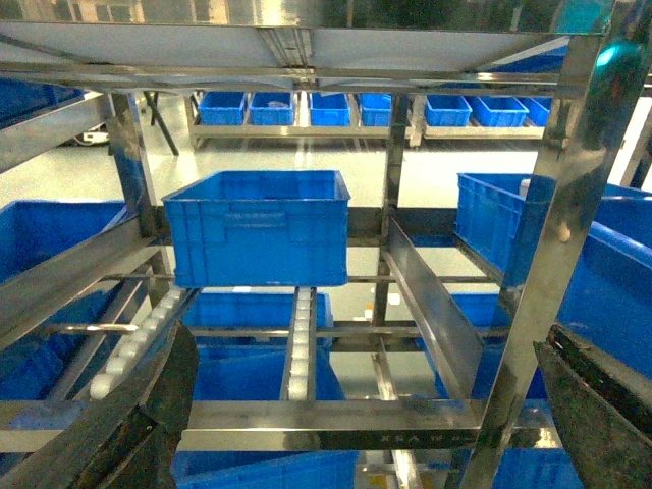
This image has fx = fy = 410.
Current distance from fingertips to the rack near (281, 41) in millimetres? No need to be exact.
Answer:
I estimate 304 mm.
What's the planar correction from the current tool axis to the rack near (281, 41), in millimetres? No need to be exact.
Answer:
Go 51 mm to the left and 50 mm up.
